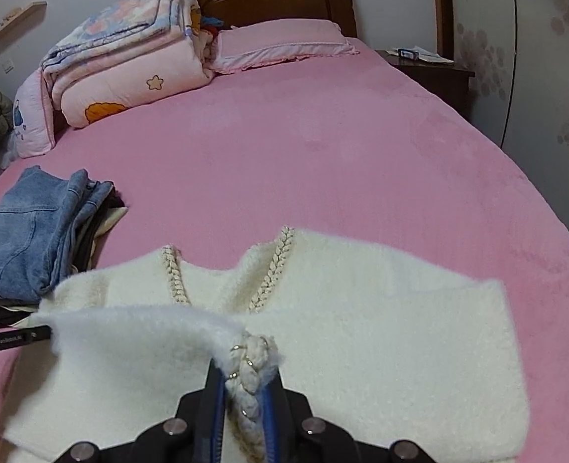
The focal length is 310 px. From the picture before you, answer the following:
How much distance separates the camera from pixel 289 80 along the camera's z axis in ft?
3.058

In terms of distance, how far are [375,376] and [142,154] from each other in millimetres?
686

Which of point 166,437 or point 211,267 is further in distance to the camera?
point 211,267

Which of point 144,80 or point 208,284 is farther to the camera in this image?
point 144,80

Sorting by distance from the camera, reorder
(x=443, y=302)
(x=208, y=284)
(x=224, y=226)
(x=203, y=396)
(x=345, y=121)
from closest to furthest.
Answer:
(x=203, y=396) < (x=443, y=302) < (x=208, y=284) < (x=224, y=226) < (x=345, y=121)

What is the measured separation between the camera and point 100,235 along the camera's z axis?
445 millimetres

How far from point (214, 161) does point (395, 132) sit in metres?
0.373

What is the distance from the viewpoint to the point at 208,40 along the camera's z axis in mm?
1238

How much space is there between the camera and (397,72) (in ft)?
3.127

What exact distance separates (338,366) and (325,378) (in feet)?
0.057

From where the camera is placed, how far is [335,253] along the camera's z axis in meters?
0.351

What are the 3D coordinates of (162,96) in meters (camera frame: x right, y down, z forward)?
(-0.437, -0.534, 1.016)

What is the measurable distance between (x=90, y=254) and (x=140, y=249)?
8.8 cm

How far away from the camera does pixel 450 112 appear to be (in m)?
0.676

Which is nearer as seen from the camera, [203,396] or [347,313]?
[203,396]

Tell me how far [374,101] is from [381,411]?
724mm

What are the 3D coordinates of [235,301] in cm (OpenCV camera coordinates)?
(-5.3, 7.6, 32.1)

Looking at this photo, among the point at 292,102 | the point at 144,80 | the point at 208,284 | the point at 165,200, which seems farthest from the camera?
the point at 144,80

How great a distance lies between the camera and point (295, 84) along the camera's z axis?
2.932ft

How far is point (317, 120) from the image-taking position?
0.662m

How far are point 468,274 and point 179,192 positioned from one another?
1.530 ft

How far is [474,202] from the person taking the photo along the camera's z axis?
41.4 centimetres

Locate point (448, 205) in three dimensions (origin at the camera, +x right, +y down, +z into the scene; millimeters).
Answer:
(247, -48, 412)
